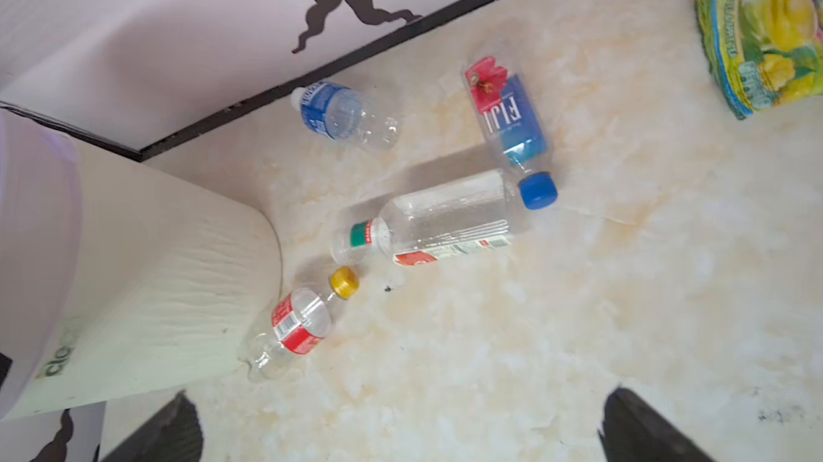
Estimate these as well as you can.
Input: Gust hitting the blue cap @ column 538, row 189 on its centre-facing side: would it move left or right in the photo?
Output: right
Input: A vertical line starts at the photo's centre and slides sideways. To cross the blue cap @ column 538, row 189 before reaching a side edge, which way should it slide, right or left?
Output: right
